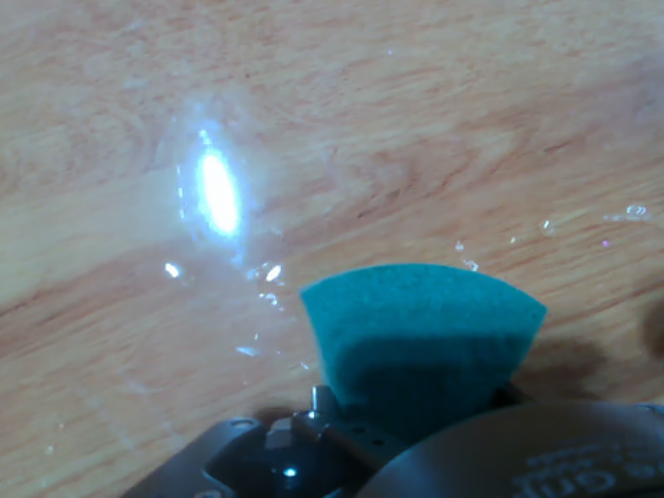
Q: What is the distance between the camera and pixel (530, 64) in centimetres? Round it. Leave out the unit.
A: 24
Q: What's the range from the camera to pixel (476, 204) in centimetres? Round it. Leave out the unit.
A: 23
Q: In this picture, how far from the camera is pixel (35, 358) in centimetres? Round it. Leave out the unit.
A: 22
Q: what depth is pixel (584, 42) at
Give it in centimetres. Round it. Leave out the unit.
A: 24
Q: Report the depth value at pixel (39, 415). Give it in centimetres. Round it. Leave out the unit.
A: 22
